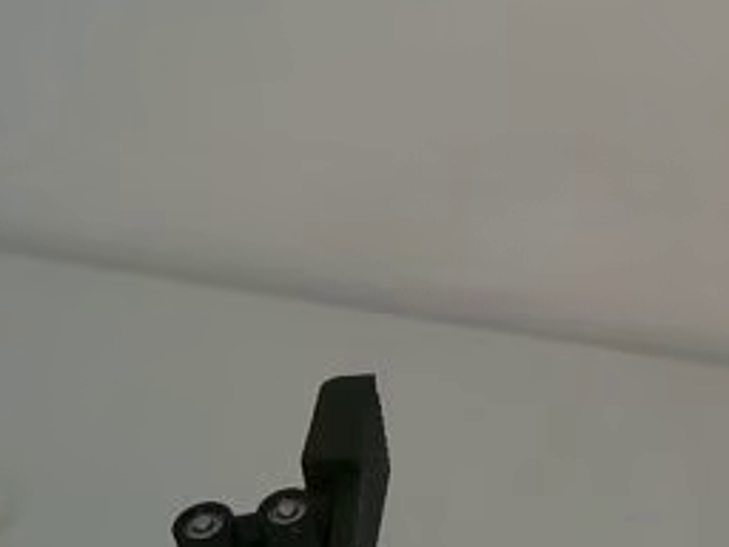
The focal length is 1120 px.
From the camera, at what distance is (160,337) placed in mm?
503

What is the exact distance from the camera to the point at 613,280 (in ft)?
1.591

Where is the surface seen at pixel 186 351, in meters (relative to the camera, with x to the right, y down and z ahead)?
(-0.072, 0.033, 0.494)

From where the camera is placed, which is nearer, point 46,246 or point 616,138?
point 616,138

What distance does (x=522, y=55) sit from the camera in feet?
1.493

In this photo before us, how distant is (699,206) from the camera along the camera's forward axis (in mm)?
454

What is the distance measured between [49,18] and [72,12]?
1.3 centimetres

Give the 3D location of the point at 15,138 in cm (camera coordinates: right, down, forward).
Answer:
(-16.8, -6.7, 59.1)

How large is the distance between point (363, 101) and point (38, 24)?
0.528 feet

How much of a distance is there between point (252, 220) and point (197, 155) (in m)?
0.039

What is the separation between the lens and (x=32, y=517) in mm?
417

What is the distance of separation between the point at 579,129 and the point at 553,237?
0.176 feet

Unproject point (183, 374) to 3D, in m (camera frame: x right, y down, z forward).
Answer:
(-0.072, 0.041, 0.481)

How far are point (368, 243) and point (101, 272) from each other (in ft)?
0.413

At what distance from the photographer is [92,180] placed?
585 mm

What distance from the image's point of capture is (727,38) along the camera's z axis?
0.414 meters

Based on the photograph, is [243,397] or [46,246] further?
[46,246]

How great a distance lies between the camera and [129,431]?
453 mm

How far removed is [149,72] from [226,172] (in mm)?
56

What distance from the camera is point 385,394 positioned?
46.1cm
